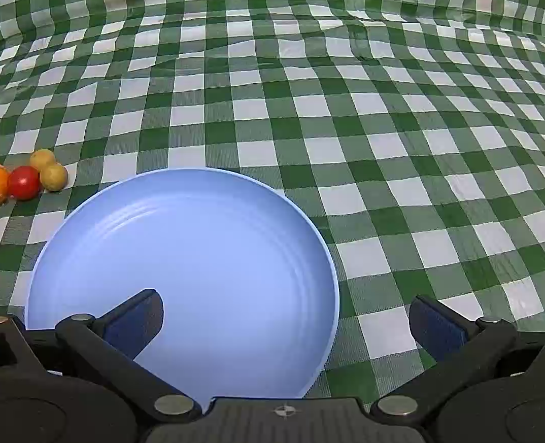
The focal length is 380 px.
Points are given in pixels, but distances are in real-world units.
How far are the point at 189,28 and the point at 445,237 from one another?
0.41 meters

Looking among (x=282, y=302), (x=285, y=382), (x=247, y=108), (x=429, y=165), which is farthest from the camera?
(x=247, y=108)

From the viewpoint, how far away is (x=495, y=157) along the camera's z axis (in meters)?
0.33

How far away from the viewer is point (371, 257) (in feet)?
0.87

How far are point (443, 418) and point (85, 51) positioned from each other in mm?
537

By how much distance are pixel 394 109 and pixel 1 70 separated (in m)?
0.53

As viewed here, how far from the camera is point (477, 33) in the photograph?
488 mm

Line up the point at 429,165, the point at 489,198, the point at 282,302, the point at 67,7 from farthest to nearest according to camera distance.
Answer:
the point at 67,7, the point at 429,165, the point at 489,198, the point at 282,302

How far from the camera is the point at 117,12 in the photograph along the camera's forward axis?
1.553 ft

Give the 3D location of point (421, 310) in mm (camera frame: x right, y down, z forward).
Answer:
(48, 30, 115)

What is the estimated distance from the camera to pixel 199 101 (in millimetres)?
366

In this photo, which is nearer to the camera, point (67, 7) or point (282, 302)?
point (282, 302)

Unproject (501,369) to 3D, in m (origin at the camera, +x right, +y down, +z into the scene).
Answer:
(0.054, 0.036, 0.074)

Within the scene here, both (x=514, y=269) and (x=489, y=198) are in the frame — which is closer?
(x=514, y=269)

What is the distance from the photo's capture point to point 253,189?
27.4 centimetres

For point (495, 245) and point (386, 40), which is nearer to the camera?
point (495, 245)

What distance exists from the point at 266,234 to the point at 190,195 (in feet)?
0.22

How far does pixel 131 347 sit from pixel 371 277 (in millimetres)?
186

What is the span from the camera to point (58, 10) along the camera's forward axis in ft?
1.45

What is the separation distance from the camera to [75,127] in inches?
13.55

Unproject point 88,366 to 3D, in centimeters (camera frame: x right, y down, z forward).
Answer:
(-3.9, 3.1, 7.0)

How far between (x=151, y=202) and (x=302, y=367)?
0.16m

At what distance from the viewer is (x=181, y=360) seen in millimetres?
214
